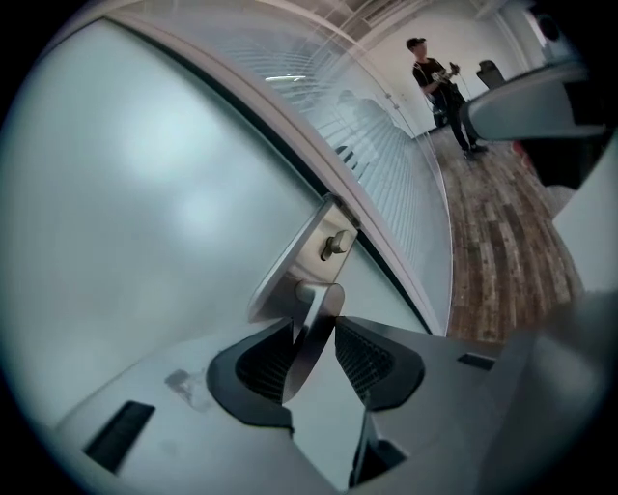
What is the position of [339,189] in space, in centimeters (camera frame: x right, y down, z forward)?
(4.0, -8.1, 19.9)

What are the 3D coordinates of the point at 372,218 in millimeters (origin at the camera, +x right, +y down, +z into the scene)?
(103, -48, 235)

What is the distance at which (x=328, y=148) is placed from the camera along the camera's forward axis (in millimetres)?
195

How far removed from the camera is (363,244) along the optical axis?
9.66 inches

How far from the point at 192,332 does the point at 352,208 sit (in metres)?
0.246

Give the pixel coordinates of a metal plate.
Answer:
(291, 276)

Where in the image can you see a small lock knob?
[337, 245]

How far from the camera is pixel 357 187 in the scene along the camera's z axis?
22.2 cm

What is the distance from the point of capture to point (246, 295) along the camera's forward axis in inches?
5.40

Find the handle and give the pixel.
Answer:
[318,324]

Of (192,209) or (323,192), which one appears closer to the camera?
(192,209)

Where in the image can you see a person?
[439, 82]

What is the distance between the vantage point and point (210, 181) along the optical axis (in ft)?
0.422

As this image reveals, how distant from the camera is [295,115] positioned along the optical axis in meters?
0.168

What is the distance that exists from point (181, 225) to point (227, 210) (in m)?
0.049

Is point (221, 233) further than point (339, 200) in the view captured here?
No

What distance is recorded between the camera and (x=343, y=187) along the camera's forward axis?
0.668ft

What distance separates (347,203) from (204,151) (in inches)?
7.68

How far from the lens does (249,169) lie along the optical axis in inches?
6.08

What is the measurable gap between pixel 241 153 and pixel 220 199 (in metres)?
0.067

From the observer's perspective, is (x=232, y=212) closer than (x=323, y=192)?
Yes
